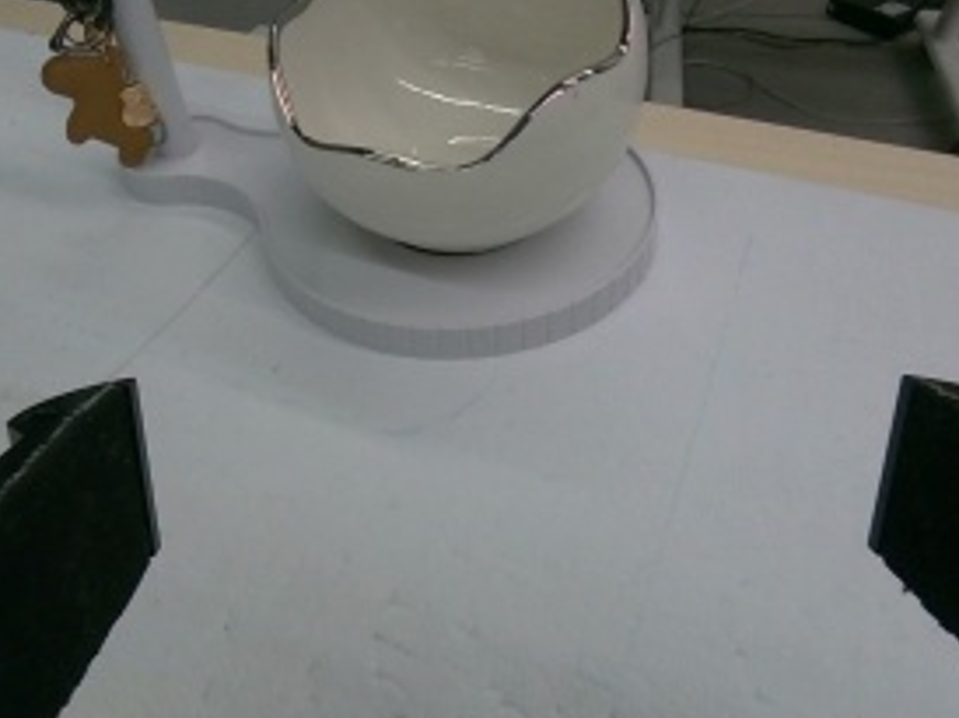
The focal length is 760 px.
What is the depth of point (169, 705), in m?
0.201
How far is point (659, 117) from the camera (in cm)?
42.1
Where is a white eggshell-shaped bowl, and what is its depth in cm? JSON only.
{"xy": [460, 106], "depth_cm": 32.4}
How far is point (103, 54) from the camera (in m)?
0.315
